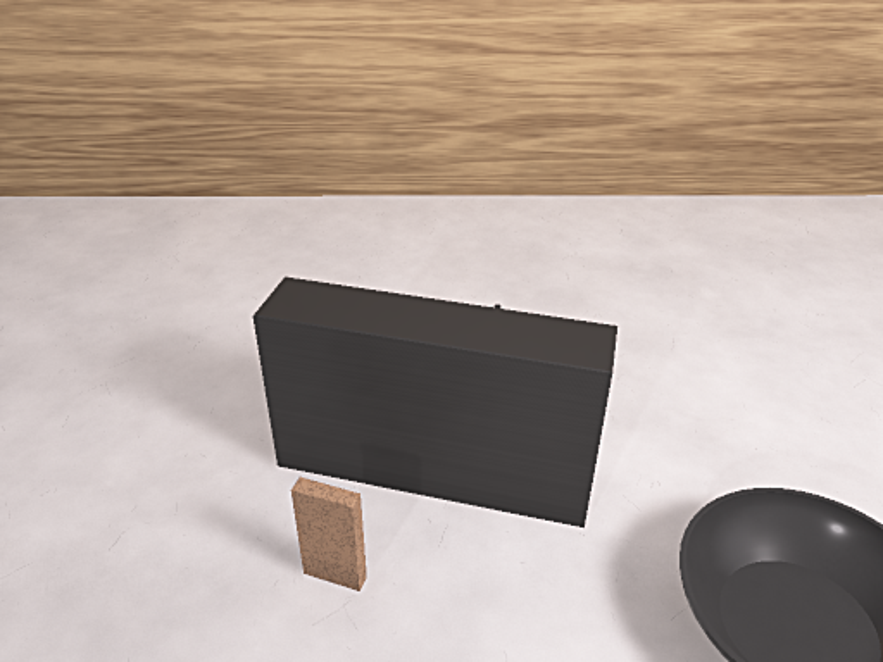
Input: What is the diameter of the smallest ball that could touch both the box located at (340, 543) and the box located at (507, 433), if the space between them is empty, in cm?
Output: 6.4 cm
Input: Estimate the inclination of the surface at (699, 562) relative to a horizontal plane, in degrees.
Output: 52 deg
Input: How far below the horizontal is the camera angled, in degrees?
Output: 36 deg
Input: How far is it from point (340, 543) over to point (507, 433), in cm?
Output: 11.1 cm
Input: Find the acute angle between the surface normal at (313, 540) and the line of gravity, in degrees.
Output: 90 deg
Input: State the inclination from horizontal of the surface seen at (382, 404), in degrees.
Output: 90 deg
